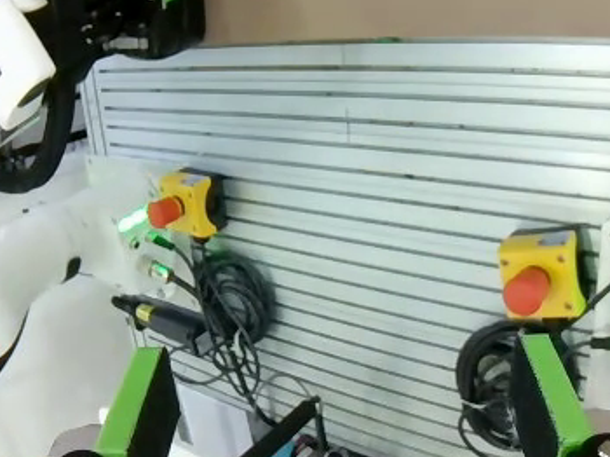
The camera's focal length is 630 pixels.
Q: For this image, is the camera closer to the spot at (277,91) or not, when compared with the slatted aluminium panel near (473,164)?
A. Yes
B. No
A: B.
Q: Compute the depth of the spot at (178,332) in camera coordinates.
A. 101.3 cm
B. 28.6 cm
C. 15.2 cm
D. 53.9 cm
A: A.
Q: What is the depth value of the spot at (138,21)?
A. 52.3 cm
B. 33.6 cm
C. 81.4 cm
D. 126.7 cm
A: A.
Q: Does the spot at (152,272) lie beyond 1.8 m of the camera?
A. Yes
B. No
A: B.
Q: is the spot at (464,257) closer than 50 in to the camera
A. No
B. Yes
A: B.
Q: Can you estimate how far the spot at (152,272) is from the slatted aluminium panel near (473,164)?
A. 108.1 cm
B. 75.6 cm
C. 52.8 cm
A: C.
